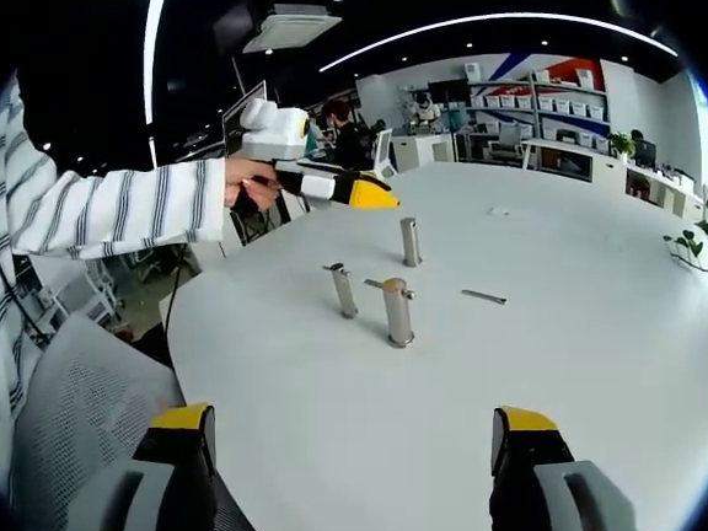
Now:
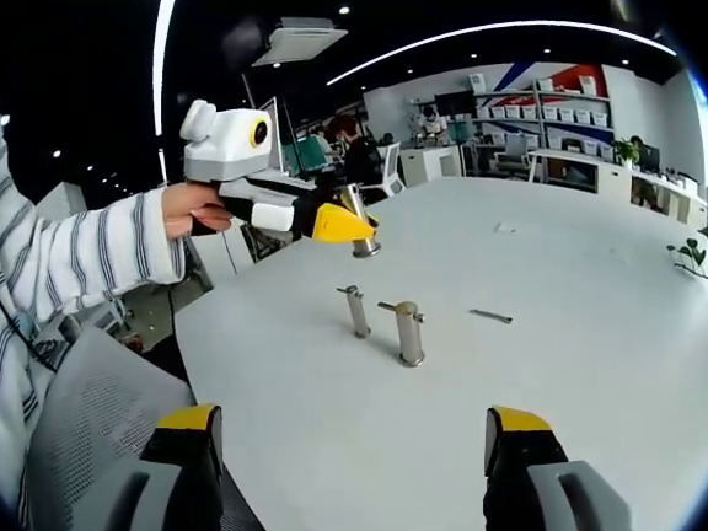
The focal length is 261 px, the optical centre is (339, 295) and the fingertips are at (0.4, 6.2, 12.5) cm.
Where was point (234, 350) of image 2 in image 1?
[221, 333]
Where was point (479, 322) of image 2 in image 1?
[472, 302]
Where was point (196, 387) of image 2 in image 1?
[180, 374]
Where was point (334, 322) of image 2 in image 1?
[321, 301]
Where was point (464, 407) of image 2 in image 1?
[456, 391]
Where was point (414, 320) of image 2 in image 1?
[403, 297]
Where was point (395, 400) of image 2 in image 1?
[383, 382]
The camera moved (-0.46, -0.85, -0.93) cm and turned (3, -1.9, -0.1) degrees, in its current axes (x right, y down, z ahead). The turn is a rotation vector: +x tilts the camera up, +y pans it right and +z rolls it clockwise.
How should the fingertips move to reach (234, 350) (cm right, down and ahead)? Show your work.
Match in image 1: (221, 333)
Lens distortion: small
With the camera's turn undone = (221, 333) rotated by (-3, 1.9, 0.1) degrees = (230, 346)
Shift in x = 230 - 234 = -4 px, too small to triangulate
Depth by eye ≈ 33.7 cm
Right of the camera ≈ -14.7 cm
Down from the camera ≈ 7.7 cm
Offset = (right, down, depth) - fingertips = (-14.7, 7.7, 33.7) - (0.4, 6.2, 12.5) = (-15.1, 1.5, 21.2) cm
Would the fingertips close on that exact spot? no
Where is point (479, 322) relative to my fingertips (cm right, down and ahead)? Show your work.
Match in image 1: (472, 302)
Lens distortion: too large to triangulate
Depth by eye ≈ 26.2 cm
Right of the camera ≈ 15.8 cm
Down from the camera ≈ 3.0 cm
Offset = (right, down, depth) - fingertips = (15.8, 3.0, 26.2) - (0.4, 6.2, 12.5) = (15.4, -3.2, 13.7) cm
Would the fingertips close on that exact spot? no
